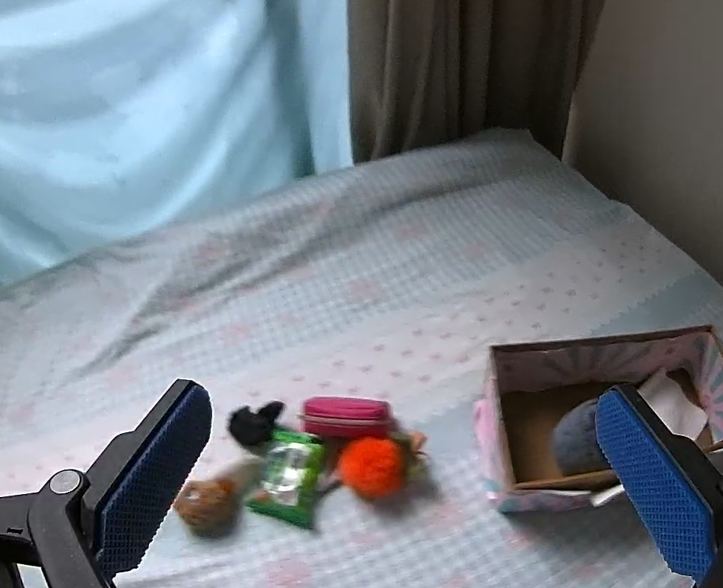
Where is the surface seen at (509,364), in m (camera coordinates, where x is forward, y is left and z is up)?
(0.502, -0.168, -0.081)

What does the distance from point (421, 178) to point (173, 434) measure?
80.6 centimetres

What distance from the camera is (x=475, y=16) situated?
78.0 cm

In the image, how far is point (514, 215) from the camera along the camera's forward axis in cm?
79.5

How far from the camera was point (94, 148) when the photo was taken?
2.617 ft

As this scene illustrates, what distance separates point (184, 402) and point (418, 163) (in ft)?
2.73

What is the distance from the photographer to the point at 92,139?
784 millimetres

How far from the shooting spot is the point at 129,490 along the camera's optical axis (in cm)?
7.6

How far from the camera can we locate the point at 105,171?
83.8cm

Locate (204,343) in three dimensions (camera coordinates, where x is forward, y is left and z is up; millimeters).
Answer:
(640, 229, -74)

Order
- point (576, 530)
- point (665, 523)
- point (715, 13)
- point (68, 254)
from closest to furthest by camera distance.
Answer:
point (665, 523) < point (576, 530) < point (715, 13) < point (68, 254)

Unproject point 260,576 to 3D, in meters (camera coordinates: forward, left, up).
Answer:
(0.418, 0.115, -0.303)

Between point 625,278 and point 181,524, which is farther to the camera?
point 625,278

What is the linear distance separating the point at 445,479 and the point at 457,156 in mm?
646

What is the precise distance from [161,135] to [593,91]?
94.4 centimetres

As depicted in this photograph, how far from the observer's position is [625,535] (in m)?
0.40

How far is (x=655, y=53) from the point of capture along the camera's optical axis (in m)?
0.67

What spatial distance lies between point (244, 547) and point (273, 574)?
4.9 centimetres

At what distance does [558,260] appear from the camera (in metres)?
0.71

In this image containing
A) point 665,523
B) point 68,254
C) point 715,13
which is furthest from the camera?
point 68,254

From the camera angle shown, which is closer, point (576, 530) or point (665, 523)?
point (665, 523)

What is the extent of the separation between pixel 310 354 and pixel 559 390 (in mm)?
330

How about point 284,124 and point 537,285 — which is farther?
point 284,124
